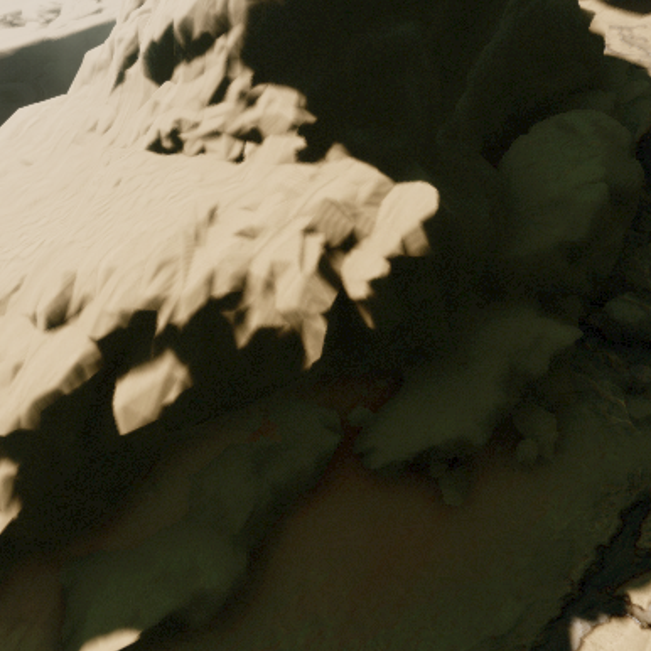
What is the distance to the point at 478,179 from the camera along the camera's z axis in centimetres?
1422

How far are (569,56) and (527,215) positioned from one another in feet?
30.3

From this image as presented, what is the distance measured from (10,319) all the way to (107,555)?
6.09 meters

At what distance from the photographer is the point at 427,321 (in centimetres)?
1110

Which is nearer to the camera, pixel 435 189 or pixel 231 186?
pixel 435 189

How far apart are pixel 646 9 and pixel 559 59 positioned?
364 inches

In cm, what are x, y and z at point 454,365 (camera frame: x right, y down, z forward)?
(286, 81, 1284)

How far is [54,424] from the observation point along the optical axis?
1179cm

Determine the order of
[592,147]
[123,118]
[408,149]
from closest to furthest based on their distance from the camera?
[408,149]
[592,147]
[123,118]

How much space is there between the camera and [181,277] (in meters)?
10.8

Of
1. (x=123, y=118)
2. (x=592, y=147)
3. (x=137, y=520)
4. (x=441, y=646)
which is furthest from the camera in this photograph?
(x=123, y=118)

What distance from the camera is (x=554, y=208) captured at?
14.1 m

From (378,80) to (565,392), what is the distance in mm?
7884

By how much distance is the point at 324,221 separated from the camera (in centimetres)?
1099

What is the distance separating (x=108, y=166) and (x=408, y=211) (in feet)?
30.3

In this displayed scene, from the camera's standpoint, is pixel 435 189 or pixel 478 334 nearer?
pixel 435 189

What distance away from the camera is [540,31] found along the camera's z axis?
18.5m

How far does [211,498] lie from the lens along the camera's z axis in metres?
12.5

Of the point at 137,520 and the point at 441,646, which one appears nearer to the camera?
the point at 441,646

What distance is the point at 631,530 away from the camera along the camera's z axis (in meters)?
10.8

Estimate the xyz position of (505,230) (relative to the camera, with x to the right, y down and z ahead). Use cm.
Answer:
(454, -251, 1412)

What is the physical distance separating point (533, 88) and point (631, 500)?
1359 centimetres

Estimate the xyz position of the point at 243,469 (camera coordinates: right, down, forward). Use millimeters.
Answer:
(-1887, 3146, 12533)
